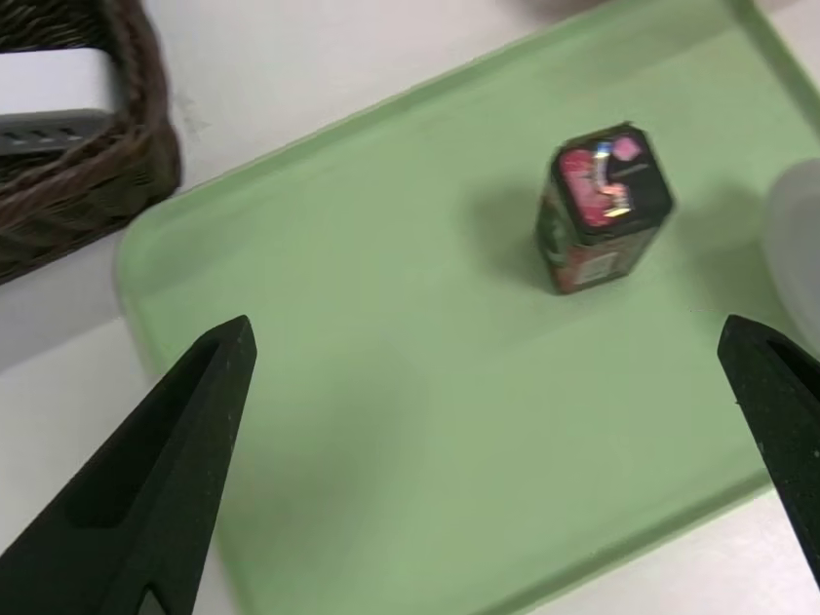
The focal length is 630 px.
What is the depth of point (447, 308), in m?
0.33
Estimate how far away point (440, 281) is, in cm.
33.5
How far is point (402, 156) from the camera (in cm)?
35.4
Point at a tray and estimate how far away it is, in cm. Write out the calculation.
Position in the image: (442, 390)
Edge pixels: (411, 90), (626, 557)
Apparent size = sqrt((626 - 411)^2 + (557 - 90)^2) = 514 px
Physical size ≈ 27.4 cm
Distance = focal length * physical size / apparent size = 630 * 27.4 / 514 = 33.6 cm
